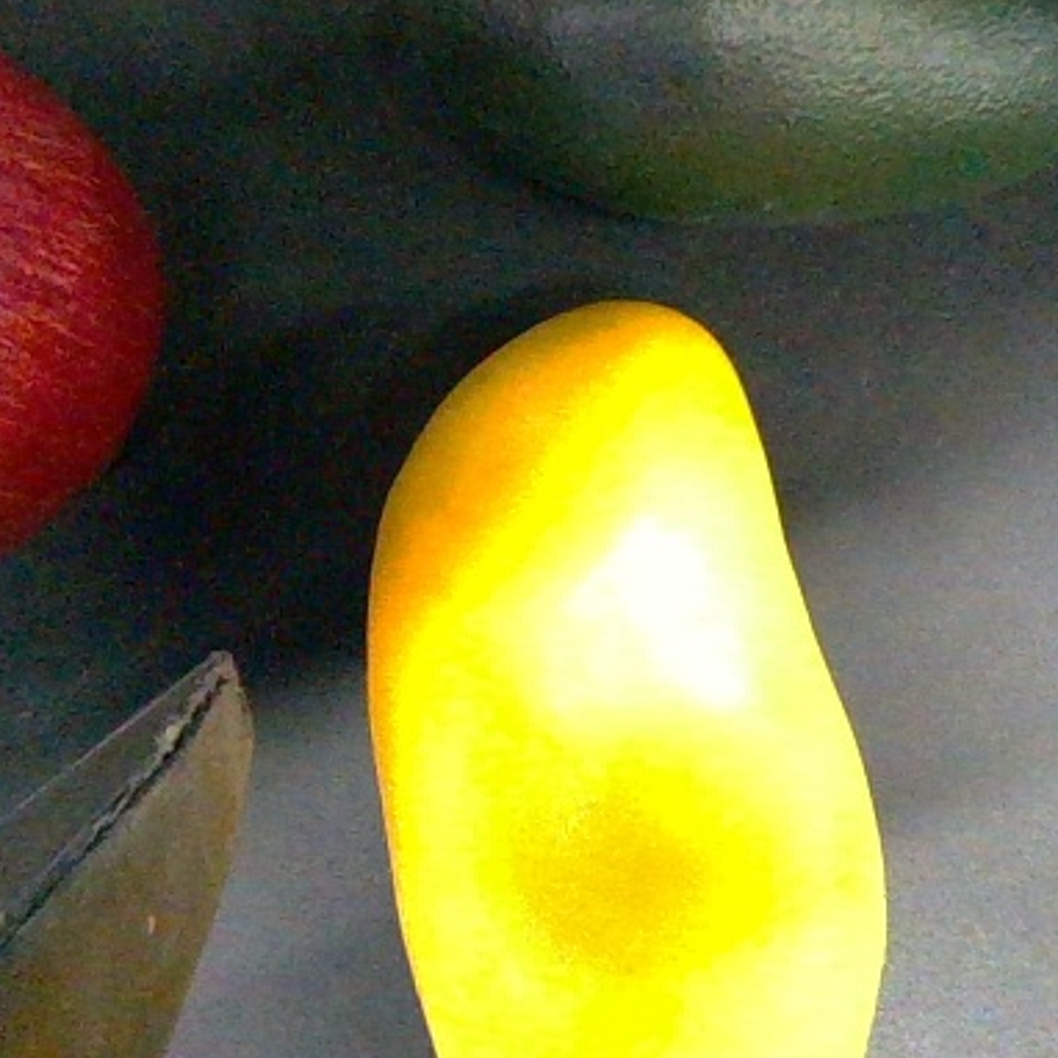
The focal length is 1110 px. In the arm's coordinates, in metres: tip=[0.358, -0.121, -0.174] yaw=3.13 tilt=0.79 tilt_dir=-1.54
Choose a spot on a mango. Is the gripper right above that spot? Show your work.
Mango: at (619, 727)
Spot straight below the gripper: (669, 690)
Offset right in the image ≈ -0.006 m
Offset up in the image ≈ -0.004 m
Image right, in the arm's axes = (cos(yaw), sin(yaw)) = (cos(3.13), sin(3.13)) = (-1.000, 0.012)
Image up, in the arm's axes = (-sin(yaw), cos(yaw)) = (-0.012, -1.000)
Move = offset right * image right + offset up * image up = -0.006 * (-1.000, 0.012) + (-0.004) * (-0.012, -1.000) = (0.006, 0.004) m
Target = tip + move = (0.358, -0.121) + (0.006, 0.004) = (0.364, -0.117) m
Length of the move = sqrt(0.006^2 + 0.004^2) = 0.007 m
Lined up (within 0.02 m)? 0.007 < 0.02, so yes
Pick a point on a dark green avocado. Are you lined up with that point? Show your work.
Dark green avocado: at (757, 6)
Spot straight below the gripper: (669, 690)
Offset right in the image ≈ 0.010 m
Offset up in the image ≈ 0.082 m
Image right, in the arm's axes = (cos(yaw), sin(yaw)) = (cos(3.13), sin(3.13)) = (-1.000, 0.012)
Image up, in the arm's axes = (-sin(yaw), cos(yaw)) = (-0.012, -1.000)
Move = offset right * image right + offset up * image up = 0.010 * (-1.000, 0.012) + 0.082 * (-0.012, -1.000) = (-0.011, -0.082) m
Target = tip + move = (0.358, -0.121) + (-0.011, -0.082) = (0.347, -0.203) m
Length of the move = sqrt((-0.011)^2 + (-0.082)^2) = 0.083 m
Lined up (within 0.02 m)? 0.083 >= 0.02, so no
